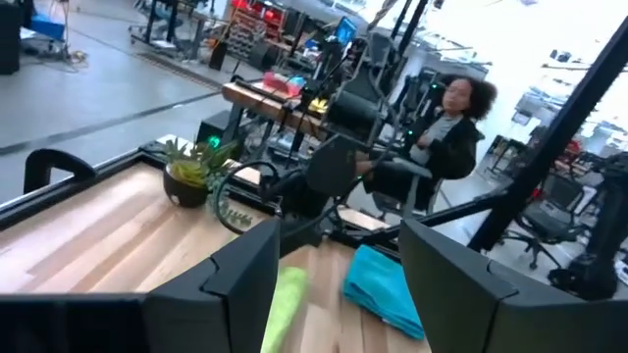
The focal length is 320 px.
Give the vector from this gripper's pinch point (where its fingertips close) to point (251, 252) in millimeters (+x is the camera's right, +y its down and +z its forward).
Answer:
(-26, -1, -33)

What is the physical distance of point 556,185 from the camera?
347.3 cm

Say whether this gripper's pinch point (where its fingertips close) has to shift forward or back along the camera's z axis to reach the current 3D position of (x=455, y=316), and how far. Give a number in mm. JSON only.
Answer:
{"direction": "back", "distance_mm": 39}

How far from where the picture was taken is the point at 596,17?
12.294 feet

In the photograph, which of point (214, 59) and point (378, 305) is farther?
point (214, 59)

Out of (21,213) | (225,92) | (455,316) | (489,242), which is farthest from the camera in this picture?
(225,92)

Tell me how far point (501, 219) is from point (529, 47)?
15.025 feet

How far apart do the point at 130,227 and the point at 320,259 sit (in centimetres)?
32.3

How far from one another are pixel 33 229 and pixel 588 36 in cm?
533.7

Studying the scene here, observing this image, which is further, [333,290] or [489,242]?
[489,242]

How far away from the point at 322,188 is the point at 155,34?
18.703ft

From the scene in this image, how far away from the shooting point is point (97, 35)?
4.471m

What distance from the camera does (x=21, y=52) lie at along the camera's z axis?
309.8 centimetres

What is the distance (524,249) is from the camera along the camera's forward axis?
141.62 inches

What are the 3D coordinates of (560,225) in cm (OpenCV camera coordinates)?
(260.2, 48.8, 334.3)

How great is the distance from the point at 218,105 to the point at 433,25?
3111 mm

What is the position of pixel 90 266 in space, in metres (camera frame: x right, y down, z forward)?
(-0.286, 0.110, 0.399)

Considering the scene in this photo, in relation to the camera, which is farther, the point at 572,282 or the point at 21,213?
the point at 572,282

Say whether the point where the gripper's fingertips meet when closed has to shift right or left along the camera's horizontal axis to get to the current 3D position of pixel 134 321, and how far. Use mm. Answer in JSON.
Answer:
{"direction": "left", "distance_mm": 30}

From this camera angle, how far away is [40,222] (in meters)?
0.427

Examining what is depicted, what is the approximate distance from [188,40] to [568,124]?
544.0 centimetres

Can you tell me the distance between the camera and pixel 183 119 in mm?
3226

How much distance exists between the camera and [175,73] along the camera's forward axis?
4569 mm

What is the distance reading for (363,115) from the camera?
1.478 ft

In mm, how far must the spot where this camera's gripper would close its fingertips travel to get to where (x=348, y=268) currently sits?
521

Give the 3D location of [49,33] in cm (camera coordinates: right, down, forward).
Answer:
(-283.5, -154.7, 334.7)

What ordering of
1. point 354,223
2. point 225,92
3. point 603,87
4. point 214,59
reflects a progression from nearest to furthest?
1. point 603,87
2. point 354,223
3. point 225,92
4. point 214,59
